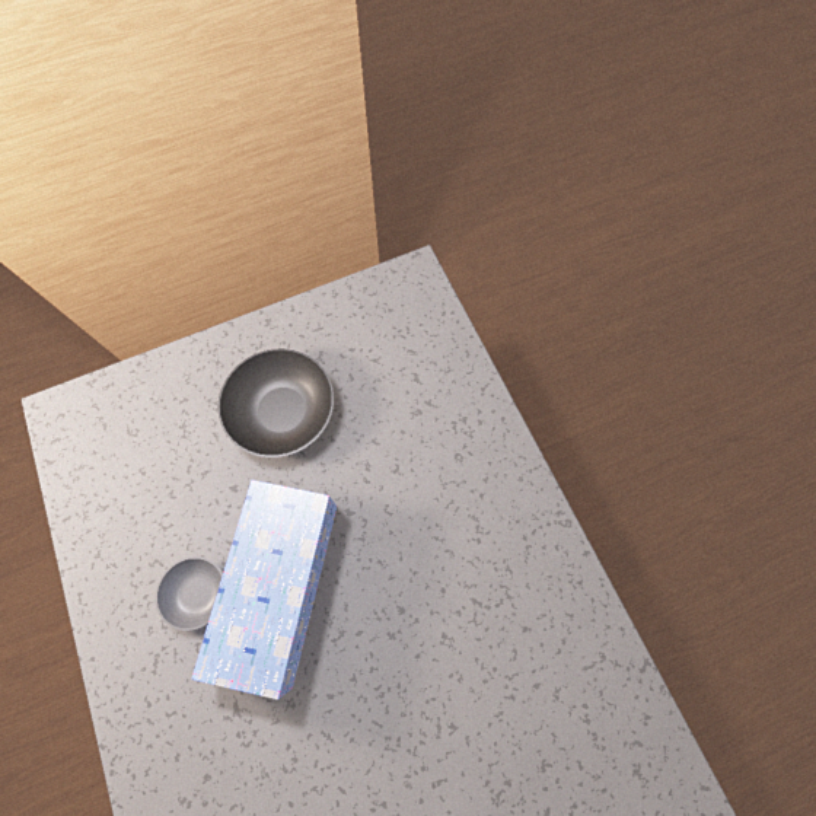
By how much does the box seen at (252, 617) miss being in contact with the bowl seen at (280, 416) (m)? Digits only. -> 0.043
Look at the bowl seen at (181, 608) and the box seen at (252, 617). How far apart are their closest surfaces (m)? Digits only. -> 0.008
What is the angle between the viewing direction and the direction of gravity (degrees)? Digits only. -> 19
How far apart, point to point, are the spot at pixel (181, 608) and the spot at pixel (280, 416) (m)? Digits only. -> 0.307
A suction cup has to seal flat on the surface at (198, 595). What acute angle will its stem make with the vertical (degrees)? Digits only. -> 0
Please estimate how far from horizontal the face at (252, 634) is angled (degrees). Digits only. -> 0
